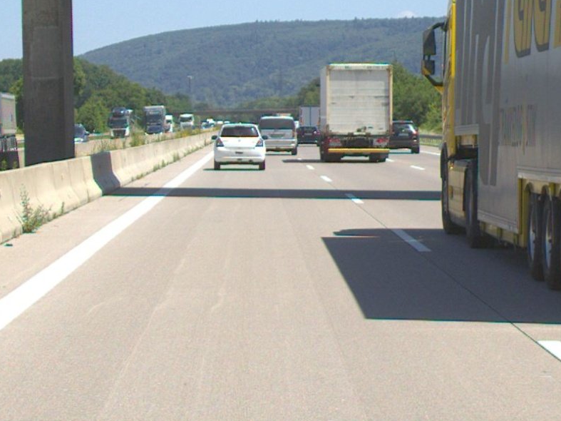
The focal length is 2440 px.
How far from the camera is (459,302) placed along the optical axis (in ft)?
66.9

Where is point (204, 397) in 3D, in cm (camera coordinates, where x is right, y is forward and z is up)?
(-42, 1340, -101)

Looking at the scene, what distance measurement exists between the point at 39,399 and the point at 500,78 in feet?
51.2

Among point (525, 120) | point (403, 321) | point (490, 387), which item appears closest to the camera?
point (490, 387)

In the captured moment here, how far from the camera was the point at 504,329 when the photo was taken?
17778mm

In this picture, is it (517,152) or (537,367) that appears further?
(517,152)

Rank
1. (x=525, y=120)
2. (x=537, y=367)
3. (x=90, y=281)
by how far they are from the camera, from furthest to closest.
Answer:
(x=525, y=120) → (x=90, y=281) → (x=537, y=367)

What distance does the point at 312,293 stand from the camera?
2098cm

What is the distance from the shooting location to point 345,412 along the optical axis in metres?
12.9

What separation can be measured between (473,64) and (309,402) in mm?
19521

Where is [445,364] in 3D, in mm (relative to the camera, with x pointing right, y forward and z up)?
(1025, 15229, -953)

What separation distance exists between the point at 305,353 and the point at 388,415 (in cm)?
331

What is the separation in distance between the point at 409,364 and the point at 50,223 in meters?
18.5

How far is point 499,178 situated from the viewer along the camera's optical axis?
92.2 feet

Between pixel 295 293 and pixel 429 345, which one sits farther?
pixel 295 293

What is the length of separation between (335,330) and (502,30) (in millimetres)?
11071

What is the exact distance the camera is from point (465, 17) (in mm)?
32928

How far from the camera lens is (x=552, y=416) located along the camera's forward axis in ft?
41.4

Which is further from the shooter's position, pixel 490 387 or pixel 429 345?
pixel 429 345

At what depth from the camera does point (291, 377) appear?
567 inches

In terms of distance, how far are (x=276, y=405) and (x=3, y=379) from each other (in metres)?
2.00

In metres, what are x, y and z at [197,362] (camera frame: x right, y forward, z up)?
(-0.52, 15.39, -0.95)

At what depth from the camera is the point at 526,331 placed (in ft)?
57.9
